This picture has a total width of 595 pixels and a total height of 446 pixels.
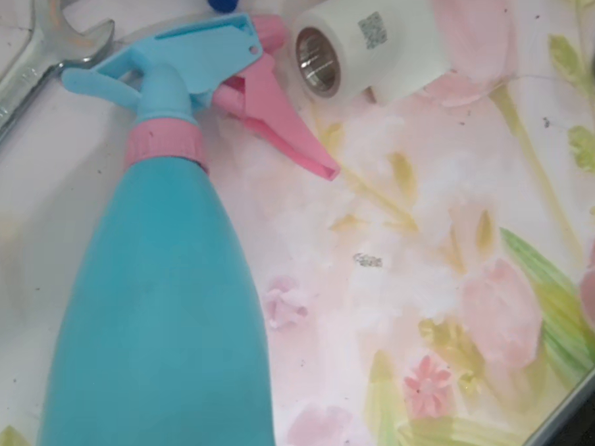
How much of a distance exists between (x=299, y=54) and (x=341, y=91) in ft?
0.091

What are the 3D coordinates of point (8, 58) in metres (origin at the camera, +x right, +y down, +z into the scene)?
(-0.112, -0.059, 0.163)

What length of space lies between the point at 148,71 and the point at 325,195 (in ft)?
0.308

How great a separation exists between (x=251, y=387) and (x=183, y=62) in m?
0.121

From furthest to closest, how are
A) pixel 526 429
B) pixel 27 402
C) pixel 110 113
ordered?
pixel 526 429
pixel 110 113
pixel 27 402

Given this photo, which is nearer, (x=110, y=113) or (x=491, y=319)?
(x=110, y=113)

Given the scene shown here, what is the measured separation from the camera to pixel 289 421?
0.199 meters

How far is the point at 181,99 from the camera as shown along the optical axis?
168 mm

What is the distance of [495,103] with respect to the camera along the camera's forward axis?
26.5cm

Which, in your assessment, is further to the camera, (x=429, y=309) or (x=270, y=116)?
(x=429, y=309)

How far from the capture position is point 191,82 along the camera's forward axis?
0.574 feet

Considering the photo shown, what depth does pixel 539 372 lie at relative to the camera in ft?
0.870

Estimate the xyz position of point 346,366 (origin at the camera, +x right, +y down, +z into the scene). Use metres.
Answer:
(0.022, 0.065, 0.214)

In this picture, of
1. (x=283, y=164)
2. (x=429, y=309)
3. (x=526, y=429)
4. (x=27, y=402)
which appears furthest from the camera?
(x=526, y=429)

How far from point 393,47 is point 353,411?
0.504 feet

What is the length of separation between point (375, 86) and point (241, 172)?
6.9 centimetres

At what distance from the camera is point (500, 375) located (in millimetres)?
253

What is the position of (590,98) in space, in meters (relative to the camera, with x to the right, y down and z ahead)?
(0.169, -0.067, 0.297)

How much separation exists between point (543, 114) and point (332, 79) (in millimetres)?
144

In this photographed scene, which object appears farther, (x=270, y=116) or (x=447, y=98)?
(x=447, y=98)

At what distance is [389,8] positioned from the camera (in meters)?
0.194

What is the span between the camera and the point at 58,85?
0.170 meters

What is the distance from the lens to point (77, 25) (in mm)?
175
